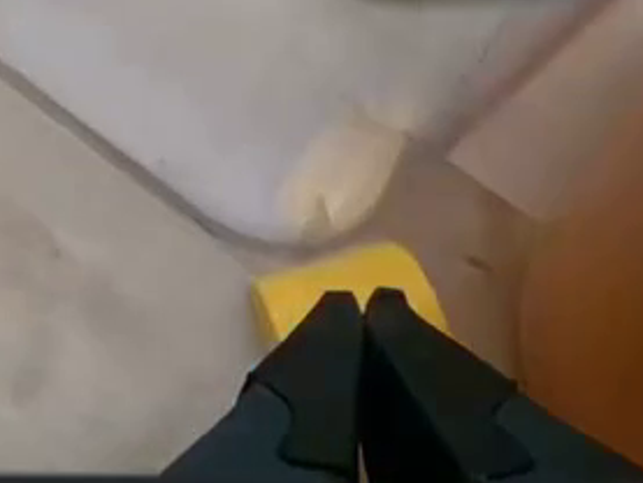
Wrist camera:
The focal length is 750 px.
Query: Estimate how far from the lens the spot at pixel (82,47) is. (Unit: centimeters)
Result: 16.6 centimeters.
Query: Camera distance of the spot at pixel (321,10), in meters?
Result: 0.178 meters.
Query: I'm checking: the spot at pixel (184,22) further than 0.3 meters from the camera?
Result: No.
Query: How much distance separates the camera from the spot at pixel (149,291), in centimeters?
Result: 15.2 centimeters.
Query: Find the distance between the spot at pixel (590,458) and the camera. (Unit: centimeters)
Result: 6.4 centimeters.
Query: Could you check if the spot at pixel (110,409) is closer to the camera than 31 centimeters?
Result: Yes.
